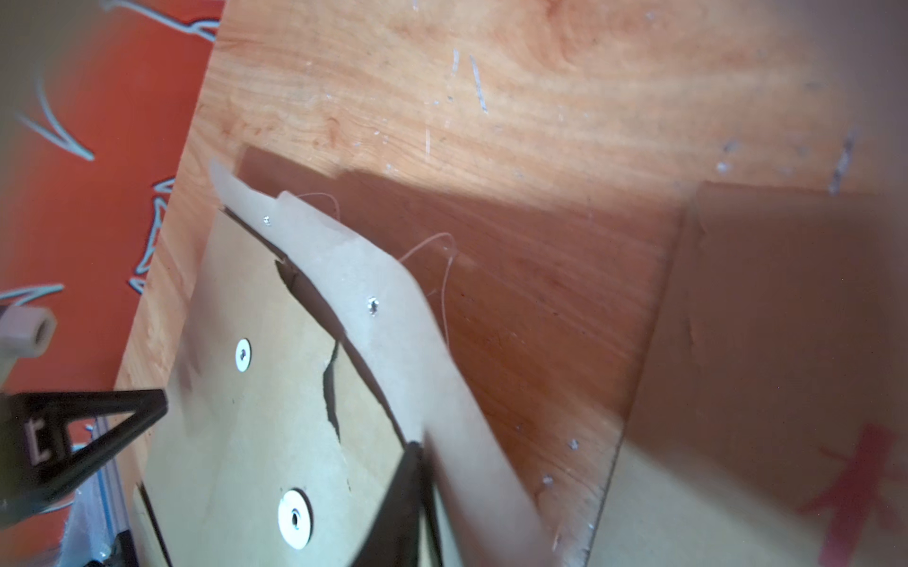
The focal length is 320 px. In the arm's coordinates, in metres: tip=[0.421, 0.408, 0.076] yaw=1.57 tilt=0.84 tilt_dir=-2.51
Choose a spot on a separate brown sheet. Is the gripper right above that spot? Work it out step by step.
Separate brown sheet: pixel (761, 463)
Going straight down, the gripper lands at: (513, 421)
Gap right in the picture ≈ 0.079 m
Gap up in the picture ≈ -0.002 m
Picture right, in the arm's axes = (cos(yaw), sin(yaw)) = (cos(1.57), sin(1.57)) = (0.001, 1.000)
Picture up, in the arm's axes = (-sin(yaw), cos(yaw)) = (-1.000, 0.001)
Move = gap right · picture right + gap up · picture up = 0.079 · (0.001, 1.000) + (-0.002) · (-1.000, 0.001) = (0.002, 0.079) m
Goal = tip + move = (0.421, 0.408) + (0.002, 0.079) = (0.423, 0.487) m
Distance to move = √(0.002² + 0.079²) = 0.079 m
Lined up (within 0.02 m)? 0.079 ≥ 0.02, so no
